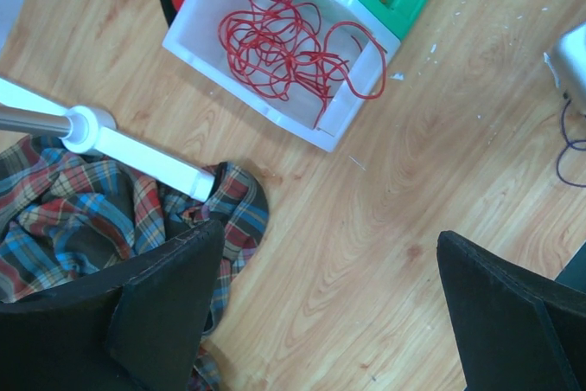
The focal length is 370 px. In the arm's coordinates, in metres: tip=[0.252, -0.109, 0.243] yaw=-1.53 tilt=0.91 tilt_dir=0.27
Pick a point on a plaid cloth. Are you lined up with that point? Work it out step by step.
Plaid cloth: pixel (63, 213)
Spot straight below the gripper: (396, 207)
Gap right in the picture ≈ -0.341 m
Gap up in the picture ≈ -0.014 m
Picture right, in the arm's axes = (cos(yaw), sin(yaw)) = (cos(-1.53), sin(-1.53)) = (0.041, -0.999)
Picture up, in the arm's axes = (-sin(yaw), cos(yaw)) = (0.999, 0.041)
Move = gap right · picture right + gap up · picture up = -0.341 · (0.041, -0.999) + (-0.014) · (0.999, 0.041) = (-0.028, 0.340) m
New position = tip + move = (0.252, -0.109) + (-0.028, 0.340) = (0.224, 0.231) m
Length of the move = √((-0.028)² + 0.340²) = 0.341 m
Lined up (within 0.02 m)? 0.341 ≥ 0.02, so no
